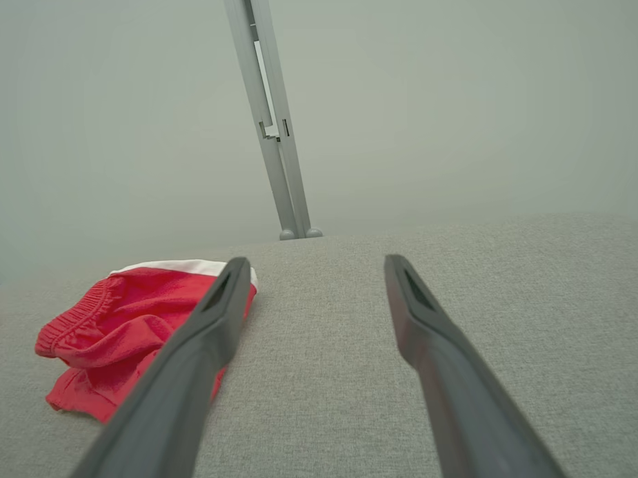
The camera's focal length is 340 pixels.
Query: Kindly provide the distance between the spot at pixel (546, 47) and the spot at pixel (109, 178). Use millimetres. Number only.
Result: 961
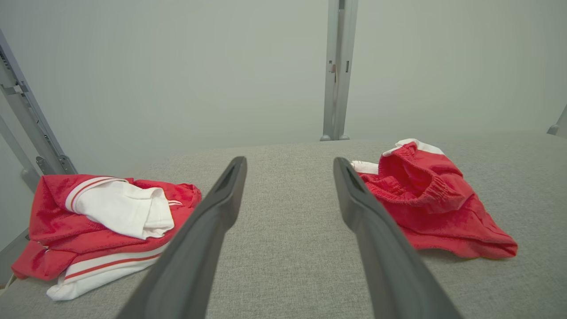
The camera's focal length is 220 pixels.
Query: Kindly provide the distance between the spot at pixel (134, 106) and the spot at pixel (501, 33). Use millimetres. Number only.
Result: 1204
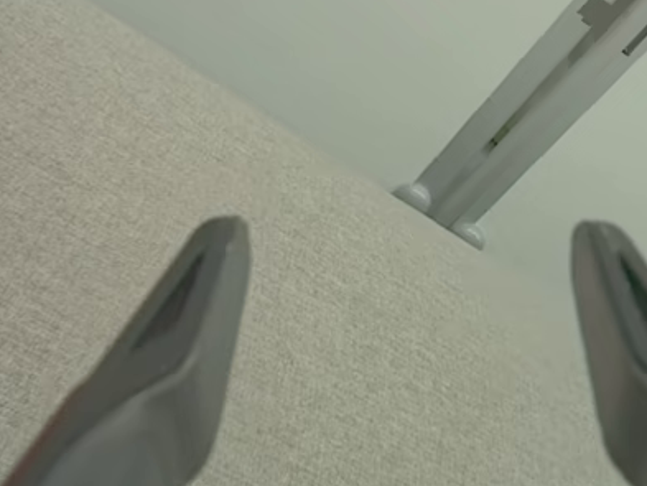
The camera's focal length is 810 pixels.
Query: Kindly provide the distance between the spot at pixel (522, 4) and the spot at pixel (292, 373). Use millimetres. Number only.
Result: 491
